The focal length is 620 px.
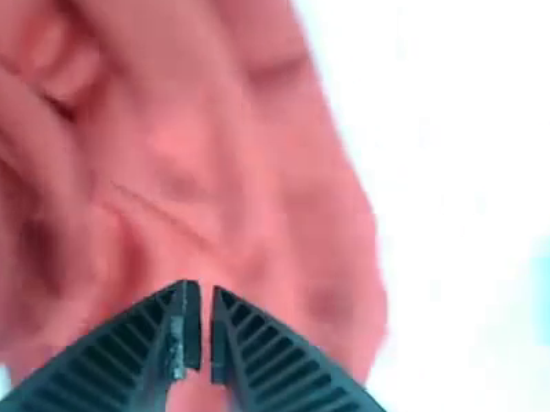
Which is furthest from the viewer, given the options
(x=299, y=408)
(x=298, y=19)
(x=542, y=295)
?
(x=542, y=295)

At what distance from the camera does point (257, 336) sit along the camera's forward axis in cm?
11.4

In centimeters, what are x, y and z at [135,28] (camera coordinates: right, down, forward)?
(-3.9, -5.0, 17.5)

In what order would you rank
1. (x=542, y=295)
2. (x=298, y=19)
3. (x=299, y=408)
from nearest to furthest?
(x=299, y=408) → (x=298, y=19) → (x=542, y=295)

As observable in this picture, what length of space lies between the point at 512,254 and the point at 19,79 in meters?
0.17

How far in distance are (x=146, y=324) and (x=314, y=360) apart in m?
0.03

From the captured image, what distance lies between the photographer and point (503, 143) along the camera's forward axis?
20.2 cm

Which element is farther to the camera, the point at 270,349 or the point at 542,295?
the point at 542,295

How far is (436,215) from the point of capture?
8.25 inches

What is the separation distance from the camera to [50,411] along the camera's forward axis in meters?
0.09

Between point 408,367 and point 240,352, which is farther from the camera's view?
point 408,367

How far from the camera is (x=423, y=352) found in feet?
0.75

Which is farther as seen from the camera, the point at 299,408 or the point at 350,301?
the point at 350,301

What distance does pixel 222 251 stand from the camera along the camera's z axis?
20.2cm

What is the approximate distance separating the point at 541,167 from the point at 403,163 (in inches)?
1.74

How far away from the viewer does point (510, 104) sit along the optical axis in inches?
7.79

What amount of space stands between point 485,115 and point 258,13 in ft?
0.25

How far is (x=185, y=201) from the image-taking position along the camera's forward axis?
0.640ft

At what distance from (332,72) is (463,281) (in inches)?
3.41

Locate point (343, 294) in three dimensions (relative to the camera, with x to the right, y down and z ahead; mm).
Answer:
(23, 30, 213)

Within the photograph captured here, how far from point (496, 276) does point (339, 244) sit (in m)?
0.06

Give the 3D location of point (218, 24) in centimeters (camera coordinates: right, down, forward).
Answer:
(-1.6, -5.3, 18.1)

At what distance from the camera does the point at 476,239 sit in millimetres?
214
